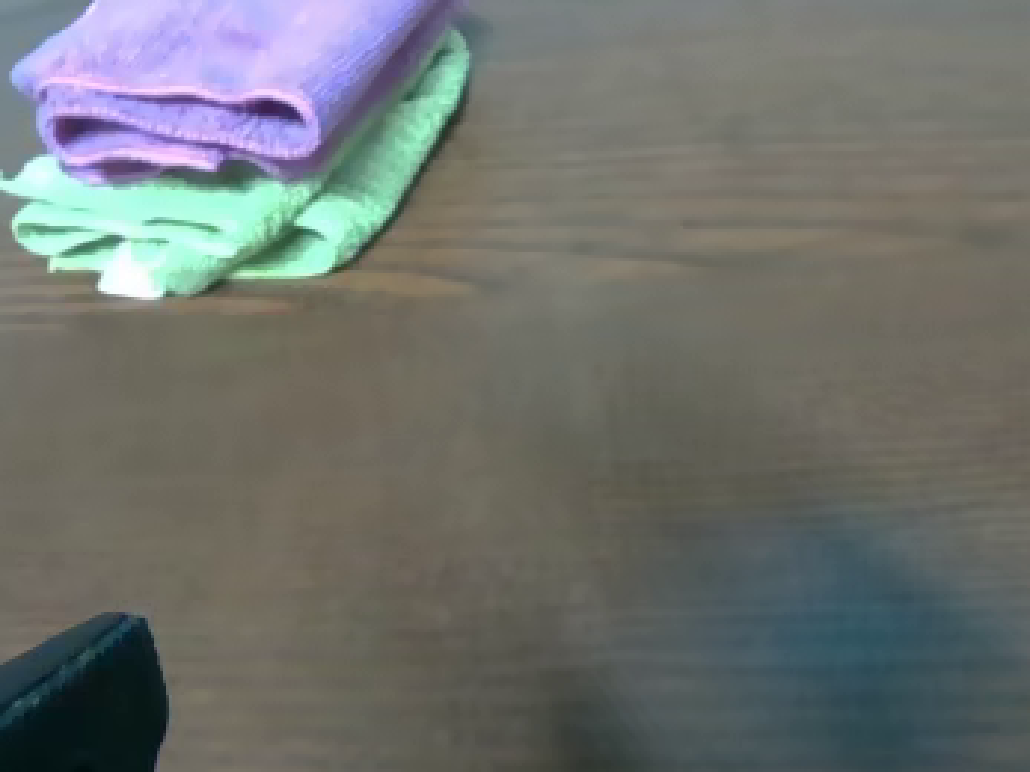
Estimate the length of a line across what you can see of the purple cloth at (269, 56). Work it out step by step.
True span ≈ 12.7 cm
Edge pixels: (31, 56), (425, 56)
Span in the image = 425 - 31 = 394 px
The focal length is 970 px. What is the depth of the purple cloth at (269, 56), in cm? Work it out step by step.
Depth = focal length · true span / span in the image = 970 · 12.7 / 394 = 31.3 cm
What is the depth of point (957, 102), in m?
0.365
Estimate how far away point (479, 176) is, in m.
0.360
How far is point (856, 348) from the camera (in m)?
0.287
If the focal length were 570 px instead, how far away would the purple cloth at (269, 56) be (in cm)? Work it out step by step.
Depth = focal length · true span / span in the image = 570 · 12.7 / 394 = 18.4 cm
